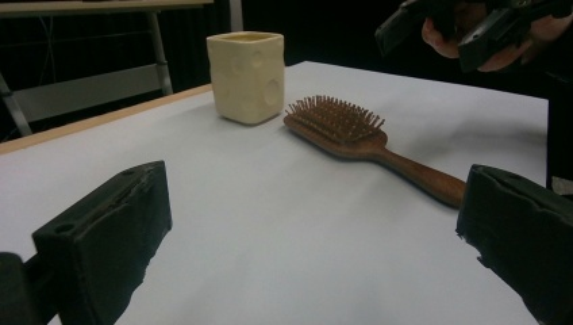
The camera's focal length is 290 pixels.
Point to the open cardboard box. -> no open cardboard box in view
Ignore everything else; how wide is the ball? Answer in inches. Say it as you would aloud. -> no ball in view
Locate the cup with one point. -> [246, 76]
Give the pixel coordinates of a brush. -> [338, 125]
